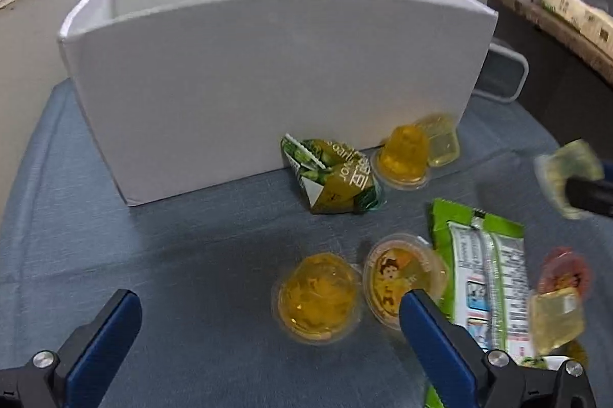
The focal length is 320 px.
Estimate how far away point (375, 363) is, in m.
0.13
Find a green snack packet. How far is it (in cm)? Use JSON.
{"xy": [333, 173], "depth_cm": 16.7}
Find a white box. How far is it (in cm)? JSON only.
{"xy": [194, 63], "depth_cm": 13.5}
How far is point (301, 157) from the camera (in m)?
0.19
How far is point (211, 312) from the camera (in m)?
0.15
